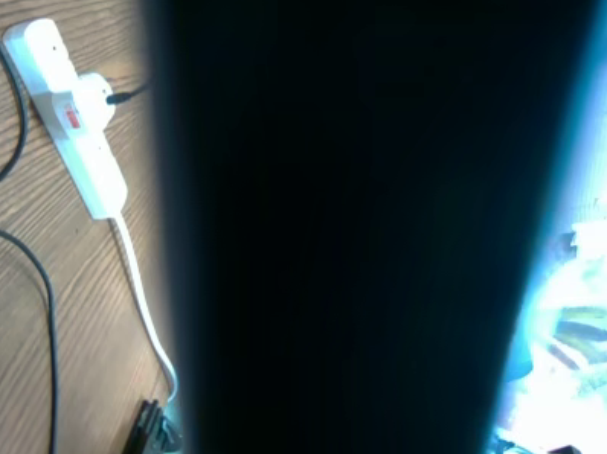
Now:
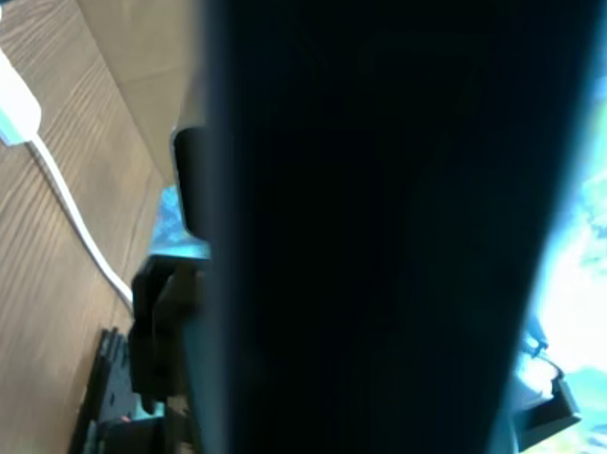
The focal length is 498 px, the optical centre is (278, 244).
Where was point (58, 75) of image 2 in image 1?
[144, 161]
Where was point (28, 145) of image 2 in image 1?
[109, 220]
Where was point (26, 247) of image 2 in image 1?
[93, 312]
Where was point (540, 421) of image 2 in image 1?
out of view
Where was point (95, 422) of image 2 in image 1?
out of view
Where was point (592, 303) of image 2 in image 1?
out of view
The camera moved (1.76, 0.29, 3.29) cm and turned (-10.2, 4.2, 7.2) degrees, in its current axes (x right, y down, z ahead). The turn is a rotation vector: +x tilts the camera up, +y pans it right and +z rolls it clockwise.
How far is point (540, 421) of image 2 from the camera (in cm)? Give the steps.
Match in image 1: out of view, so can't triangulate
Estimated depth ≈ 40.4 cm
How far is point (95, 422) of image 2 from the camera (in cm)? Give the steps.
Match in image 1: out of view, so can't triangulate
Estimated depth ≈ 50.1 cm
